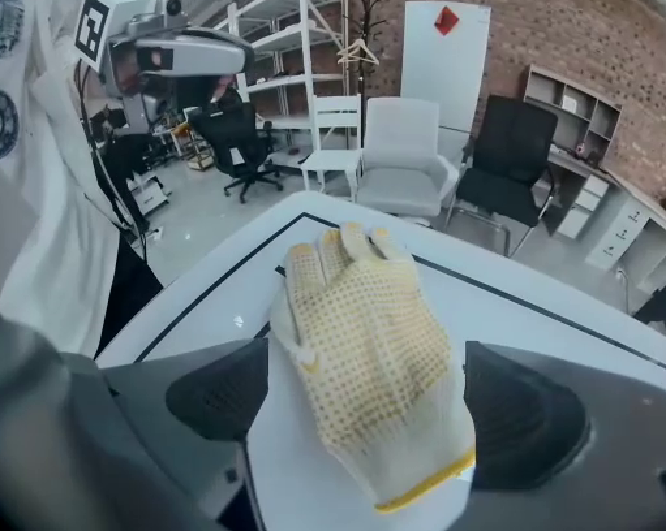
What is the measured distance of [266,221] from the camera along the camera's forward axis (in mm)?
232

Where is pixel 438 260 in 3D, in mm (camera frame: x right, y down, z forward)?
(96, -3, 165)

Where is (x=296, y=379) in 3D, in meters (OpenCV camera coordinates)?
(-0.024, 0.072, 0.118)

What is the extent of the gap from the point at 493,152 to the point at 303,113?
7.092ft

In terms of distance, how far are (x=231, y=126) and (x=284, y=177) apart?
926mm

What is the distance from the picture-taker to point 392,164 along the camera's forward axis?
3.823 ft

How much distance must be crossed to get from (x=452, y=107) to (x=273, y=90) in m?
2.351

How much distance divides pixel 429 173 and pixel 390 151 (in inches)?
11.78

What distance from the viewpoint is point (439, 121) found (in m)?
1.018

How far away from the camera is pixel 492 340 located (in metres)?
0.113

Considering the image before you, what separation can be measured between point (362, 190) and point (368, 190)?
29mm

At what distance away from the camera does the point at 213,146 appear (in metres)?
1.431

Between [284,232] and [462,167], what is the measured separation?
3.686 ft

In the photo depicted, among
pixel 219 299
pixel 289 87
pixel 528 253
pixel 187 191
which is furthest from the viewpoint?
pixel 187 191

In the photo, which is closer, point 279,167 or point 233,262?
point 233,262

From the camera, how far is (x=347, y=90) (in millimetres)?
1641

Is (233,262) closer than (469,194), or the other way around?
(233,262)

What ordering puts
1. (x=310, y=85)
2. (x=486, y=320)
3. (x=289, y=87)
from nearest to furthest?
1. (x=486, y=320)
2. (x=310, y=85)
3. (x=289, y=87)

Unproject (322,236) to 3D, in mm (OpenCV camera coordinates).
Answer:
(-10, -28, 192)

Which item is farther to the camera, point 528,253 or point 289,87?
point 289,87

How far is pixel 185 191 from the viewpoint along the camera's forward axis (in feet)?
7.803

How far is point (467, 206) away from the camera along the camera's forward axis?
147.4cm

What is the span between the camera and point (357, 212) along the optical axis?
8.88 inches
